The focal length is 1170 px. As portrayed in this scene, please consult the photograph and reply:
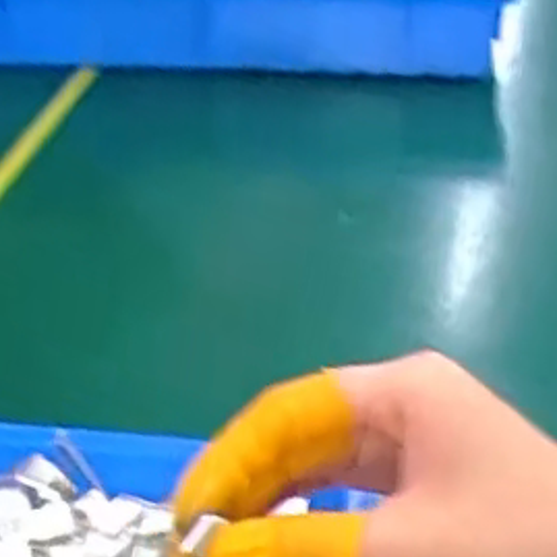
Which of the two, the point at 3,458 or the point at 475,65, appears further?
the point at 475,65

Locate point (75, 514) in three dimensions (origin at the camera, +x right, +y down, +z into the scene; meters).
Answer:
(-0.071, 0.083, 0.409)

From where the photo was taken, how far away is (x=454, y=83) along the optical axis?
718 millimetres

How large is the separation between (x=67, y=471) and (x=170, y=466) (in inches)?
1.49

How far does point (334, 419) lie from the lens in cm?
31.9

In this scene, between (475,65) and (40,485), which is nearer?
(40,485)

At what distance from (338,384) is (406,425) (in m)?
0.023

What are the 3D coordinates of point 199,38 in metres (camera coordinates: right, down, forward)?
(-0.046, -0.143, 0.714)

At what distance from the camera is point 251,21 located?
69.6 centimetres

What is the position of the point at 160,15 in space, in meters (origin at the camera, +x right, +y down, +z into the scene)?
(-0.069, -0.154, 0.706)

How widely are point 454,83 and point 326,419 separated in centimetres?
44.0

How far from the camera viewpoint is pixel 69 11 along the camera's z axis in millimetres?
720

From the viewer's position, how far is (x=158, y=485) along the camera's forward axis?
16.47 inches

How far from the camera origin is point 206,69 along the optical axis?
2.393ft

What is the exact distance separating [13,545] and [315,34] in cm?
39.7

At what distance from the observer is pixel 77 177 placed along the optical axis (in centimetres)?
75.3

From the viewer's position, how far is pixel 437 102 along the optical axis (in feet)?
2.329

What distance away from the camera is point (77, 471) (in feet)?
1.384

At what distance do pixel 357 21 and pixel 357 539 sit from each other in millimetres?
433
